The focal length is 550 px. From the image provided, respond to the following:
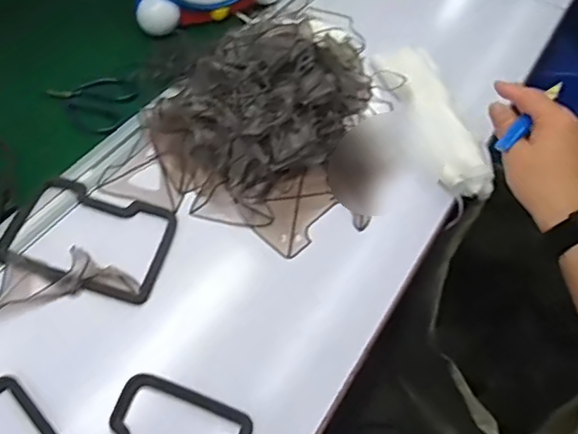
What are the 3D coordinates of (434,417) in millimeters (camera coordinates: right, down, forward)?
(205, 288, 837)

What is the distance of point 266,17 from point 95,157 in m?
0.319

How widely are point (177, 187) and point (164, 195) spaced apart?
0.017m

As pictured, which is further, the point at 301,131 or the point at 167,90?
the point at 167,90

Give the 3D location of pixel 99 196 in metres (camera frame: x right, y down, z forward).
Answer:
(-0.187, -0.020, 0.525)

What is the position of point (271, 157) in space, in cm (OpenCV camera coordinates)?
(-2.0, -6.2, 57.1)

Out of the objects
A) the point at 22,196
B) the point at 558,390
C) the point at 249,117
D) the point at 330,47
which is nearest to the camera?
the point at 22,196

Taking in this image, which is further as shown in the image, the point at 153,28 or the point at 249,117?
the point at 153,28

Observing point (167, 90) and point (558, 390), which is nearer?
point (167, 90)

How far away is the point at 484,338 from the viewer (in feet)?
3.139

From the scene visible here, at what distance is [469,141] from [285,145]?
8.09 inches

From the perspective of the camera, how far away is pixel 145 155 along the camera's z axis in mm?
572

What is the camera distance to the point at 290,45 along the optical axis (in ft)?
2.062

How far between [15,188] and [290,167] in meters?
0.277

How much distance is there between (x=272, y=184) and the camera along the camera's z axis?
0.556 metres

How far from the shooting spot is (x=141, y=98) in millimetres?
628

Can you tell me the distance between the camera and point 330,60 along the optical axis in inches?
24.84

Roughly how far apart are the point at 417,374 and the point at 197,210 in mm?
476

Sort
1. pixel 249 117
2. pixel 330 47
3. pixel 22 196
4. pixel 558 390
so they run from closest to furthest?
pixel 22 196
pixel 249 117
pixel 330 47
pixel 558 390

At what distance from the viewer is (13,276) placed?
464mm

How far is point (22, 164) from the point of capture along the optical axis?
542 millimetres

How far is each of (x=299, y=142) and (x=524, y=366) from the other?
62.2cm

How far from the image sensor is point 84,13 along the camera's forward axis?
87.1cm
